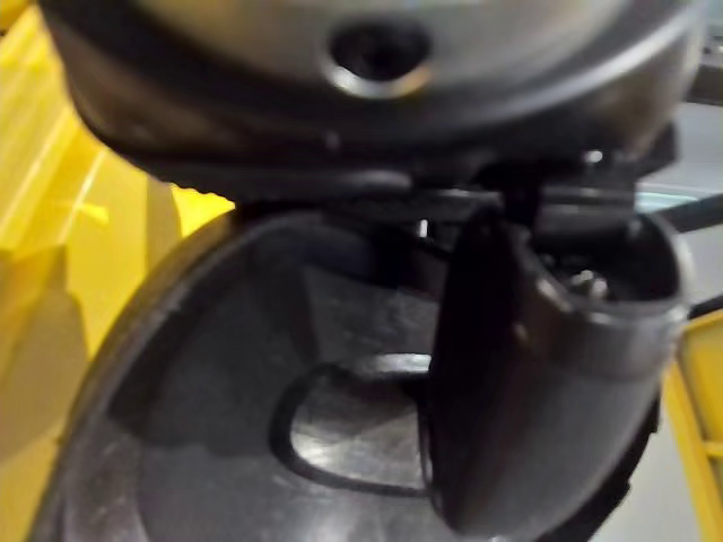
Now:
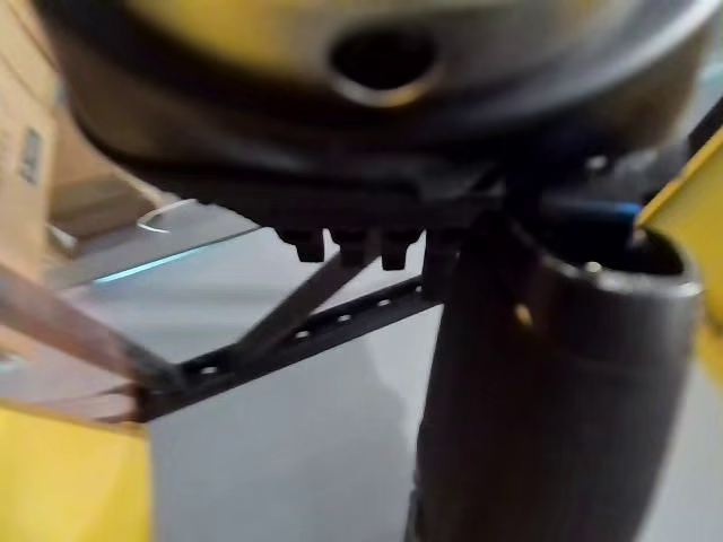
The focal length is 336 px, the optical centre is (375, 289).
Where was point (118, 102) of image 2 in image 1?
on the gripper
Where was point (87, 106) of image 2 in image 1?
on the gripper
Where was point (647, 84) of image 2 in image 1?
on the gripper
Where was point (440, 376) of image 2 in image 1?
on the gripper
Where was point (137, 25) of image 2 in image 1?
on the gripper
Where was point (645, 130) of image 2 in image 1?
on the gripper
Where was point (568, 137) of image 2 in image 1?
on the gripper
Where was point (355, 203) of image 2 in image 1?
on the gripper
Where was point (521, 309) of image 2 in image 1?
on the gripper
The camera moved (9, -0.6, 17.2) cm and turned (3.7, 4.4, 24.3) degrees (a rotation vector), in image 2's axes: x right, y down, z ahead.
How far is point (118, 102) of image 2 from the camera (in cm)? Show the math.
In image 1: it moves with the camera, so can't triangulate
Depth ≈ 4.6 cm
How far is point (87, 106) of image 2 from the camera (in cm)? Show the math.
In image 1: it moves with the camera, so can't triangulate
Depth ≈ 4.7 cm
